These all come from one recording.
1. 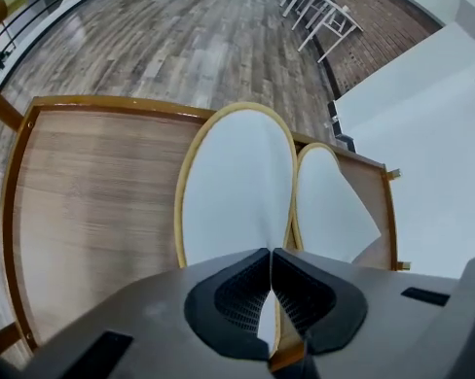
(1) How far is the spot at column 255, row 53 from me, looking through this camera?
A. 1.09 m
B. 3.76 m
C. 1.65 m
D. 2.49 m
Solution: A
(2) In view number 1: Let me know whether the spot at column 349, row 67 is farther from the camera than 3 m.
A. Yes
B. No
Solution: B
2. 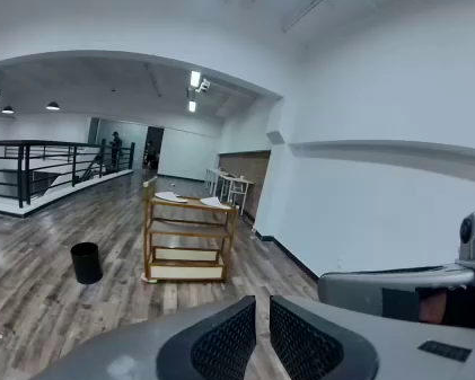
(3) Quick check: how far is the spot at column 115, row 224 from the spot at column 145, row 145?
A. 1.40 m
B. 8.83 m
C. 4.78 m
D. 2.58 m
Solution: C
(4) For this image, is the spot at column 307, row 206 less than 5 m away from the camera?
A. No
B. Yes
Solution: B
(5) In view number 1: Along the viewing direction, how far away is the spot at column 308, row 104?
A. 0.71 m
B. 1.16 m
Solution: B
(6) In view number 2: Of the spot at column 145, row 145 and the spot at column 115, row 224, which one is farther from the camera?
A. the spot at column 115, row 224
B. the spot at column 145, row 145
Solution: B
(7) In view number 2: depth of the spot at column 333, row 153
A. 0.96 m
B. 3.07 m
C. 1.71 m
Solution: C
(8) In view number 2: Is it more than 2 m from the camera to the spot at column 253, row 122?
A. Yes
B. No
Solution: A
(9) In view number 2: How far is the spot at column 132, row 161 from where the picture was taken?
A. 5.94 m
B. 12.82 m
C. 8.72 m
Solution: A
